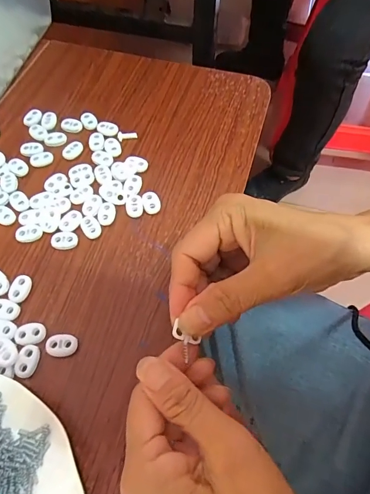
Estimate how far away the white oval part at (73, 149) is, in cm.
35.9
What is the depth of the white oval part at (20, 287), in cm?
28.8
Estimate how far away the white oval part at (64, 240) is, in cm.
30.9
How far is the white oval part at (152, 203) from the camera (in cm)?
32.6
